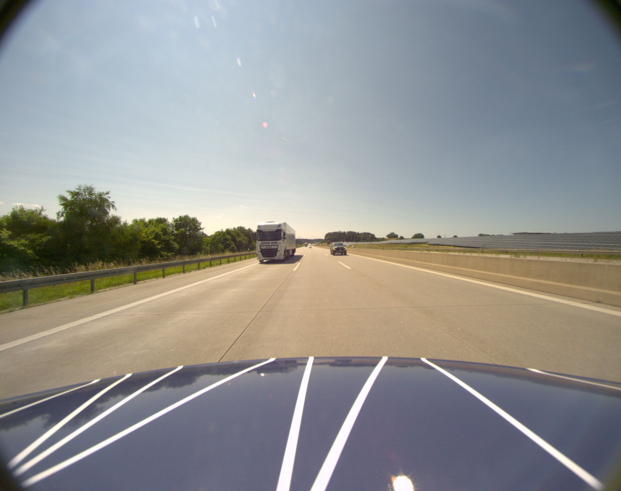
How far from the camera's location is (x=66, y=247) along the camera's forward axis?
82.0ft

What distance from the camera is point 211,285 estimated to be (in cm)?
974

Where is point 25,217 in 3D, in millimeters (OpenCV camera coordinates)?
(-30508, -3223, 23271)

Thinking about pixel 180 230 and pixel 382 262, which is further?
pixel 180 230

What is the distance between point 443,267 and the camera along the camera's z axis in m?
11.0

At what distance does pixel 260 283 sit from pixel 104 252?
2912 cm

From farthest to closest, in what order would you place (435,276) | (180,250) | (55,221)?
(180,250)
(55,221)
(435,276)

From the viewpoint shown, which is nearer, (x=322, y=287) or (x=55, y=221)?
(x=322, y=287)

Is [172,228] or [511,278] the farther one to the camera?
[172,228]

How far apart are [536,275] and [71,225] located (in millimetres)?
39209

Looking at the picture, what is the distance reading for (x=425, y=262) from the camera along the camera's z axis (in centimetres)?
1285

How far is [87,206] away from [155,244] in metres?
12.7

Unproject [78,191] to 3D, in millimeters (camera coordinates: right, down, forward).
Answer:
(-27779, -6741, 25973)

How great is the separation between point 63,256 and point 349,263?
105 ft

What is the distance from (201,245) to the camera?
5483cm

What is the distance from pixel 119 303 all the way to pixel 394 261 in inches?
653

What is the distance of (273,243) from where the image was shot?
2019 centimetres

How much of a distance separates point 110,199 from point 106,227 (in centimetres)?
460

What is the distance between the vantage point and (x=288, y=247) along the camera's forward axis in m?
23.8

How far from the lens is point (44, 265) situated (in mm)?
22547

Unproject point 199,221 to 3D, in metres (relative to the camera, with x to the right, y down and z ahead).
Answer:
(-27.79, -6.57, 54.08)

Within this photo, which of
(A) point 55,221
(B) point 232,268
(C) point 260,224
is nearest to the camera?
(B) point 232,268

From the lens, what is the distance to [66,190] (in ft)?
84.4
